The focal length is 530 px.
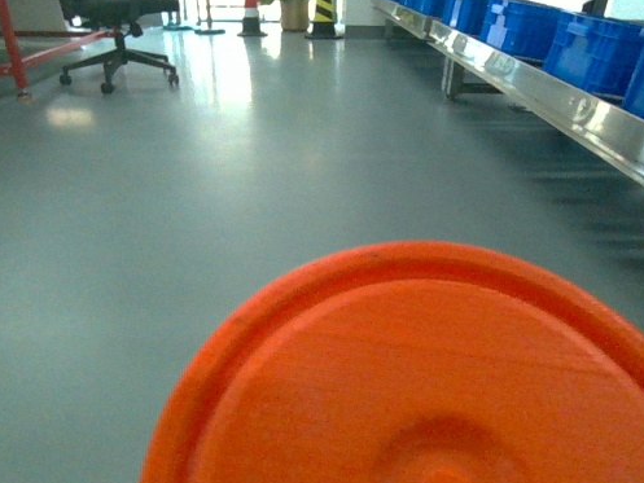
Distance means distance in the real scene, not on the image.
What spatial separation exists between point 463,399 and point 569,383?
0.016 metres

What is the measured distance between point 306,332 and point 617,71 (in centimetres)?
140.3

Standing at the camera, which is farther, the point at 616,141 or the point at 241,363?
the point at 616,141

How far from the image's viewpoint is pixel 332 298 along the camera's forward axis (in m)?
0.079

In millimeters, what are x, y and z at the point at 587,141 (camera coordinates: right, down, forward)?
(601, -227, 1181)

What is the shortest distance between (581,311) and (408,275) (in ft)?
0.085

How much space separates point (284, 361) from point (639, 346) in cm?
5.2

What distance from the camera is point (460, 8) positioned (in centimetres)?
210.1

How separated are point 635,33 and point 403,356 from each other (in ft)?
4.616

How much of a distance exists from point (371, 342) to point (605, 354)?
0.112ft

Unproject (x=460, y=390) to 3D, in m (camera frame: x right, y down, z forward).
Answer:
(0.020, 0.022, 0.075)

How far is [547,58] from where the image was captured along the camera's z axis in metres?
1.489

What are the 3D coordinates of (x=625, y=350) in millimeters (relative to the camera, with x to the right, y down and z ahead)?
(44, 16, 74)

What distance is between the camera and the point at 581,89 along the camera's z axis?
1.216 meters

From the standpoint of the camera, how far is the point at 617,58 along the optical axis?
1212 millimetres

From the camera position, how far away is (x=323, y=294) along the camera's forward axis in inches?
3.13

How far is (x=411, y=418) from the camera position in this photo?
0.074 meters

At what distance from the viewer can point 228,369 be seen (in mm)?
77

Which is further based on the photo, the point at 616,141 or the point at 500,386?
the point at 616,141

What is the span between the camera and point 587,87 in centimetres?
129.1

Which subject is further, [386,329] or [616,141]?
[616,141]
